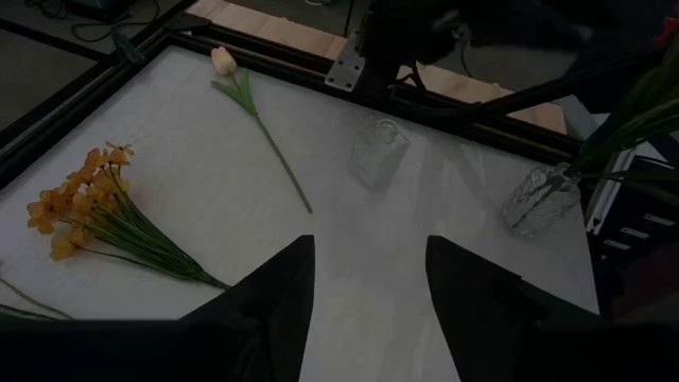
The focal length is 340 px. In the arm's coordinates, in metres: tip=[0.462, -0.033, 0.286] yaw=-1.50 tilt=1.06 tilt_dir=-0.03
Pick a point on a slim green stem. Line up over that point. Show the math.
Slim green stem: pixel (19, 293)
Spot straight below the gripper: below the image
Error right in the image ≈ -0.277 m
Error up in the image ≈ 0.082 m
Image right, in the arm's axes = (cos(yaw), sin(yaw)) = (cos(-1.50), sin(-1.50)) = (0.071, -0.997)
Image up, in the arm's axes = (-sin(yaw), cos(yaw)) = (0.997, 0.071)
Move = error right · image right + error up · image up = -0.277 · (0.071, -0.997) + 0.082 · (0.997, 0.071) = (0.062, 0.282) m
Goal = tip + move = (0.462, -0.033) + (0.062, 0.282) = (0.524, 0.249) m
Distance to move = √(0.062² + 0.282²) = 0.289 m
Already lined up (within 0.02 m)? 0.289 ≥ 0.02, so no
